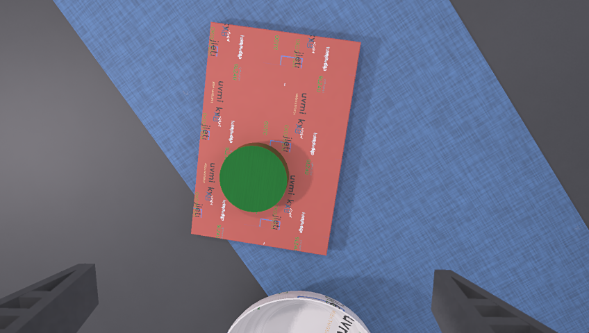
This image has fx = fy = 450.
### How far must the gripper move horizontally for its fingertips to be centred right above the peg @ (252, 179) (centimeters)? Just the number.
3.6

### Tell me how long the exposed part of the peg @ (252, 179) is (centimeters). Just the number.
1.5

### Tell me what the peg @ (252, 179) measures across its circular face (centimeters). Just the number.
4.7

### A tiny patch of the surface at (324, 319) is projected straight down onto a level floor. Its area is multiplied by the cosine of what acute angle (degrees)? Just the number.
0

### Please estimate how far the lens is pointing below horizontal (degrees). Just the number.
78

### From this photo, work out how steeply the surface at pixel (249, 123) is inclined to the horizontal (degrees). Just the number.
0

